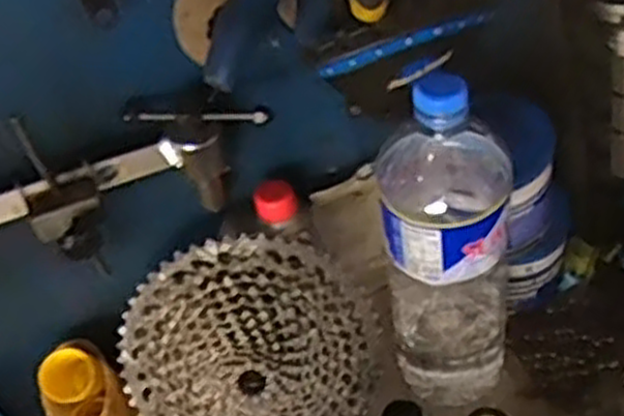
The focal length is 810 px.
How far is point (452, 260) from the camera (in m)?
0.558
